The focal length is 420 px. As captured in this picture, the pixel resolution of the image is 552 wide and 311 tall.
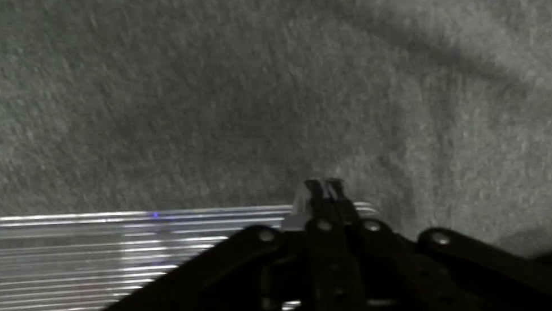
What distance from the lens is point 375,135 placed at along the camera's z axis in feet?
0.589

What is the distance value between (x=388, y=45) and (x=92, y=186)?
128mm

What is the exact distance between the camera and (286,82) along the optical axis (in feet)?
0.529

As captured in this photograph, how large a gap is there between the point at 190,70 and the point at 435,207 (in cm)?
13.2

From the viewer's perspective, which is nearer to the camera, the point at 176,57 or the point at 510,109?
the point at 176,57

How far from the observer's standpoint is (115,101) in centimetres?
14.9

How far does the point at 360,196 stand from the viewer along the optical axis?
192 mm

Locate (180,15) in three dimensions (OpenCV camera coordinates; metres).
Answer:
(-0.033, -0.048, 0.143)

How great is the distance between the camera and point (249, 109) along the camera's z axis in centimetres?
16.2

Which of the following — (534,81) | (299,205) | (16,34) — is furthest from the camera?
(534,81)

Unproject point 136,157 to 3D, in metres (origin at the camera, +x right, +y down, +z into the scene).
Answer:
(-0.055, 0.001, 0.160)

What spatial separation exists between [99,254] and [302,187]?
0.297 feet

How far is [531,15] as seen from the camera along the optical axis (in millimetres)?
172

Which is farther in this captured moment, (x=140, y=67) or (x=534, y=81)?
(x=534, y=81)

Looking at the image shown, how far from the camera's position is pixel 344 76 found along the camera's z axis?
0.543 feet

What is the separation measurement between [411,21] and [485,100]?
52mm

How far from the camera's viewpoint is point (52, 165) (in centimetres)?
15.3

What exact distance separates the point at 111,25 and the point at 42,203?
75 mm

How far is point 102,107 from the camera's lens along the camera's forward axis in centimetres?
14.9

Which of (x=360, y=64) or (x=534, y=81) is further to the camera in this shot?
(x=534, y=81)

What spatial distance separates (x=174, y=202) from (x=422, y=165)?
0.111 metres

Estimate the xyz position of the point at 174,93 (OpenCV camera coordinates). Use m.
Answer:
(-0.038, -0.023, 0.153)

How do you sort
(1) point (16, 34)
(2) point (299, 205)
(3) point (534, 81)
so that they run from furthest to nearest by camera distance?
(3) point (534, 81) > (2) point (299, 205) > (1) point (16, 34)
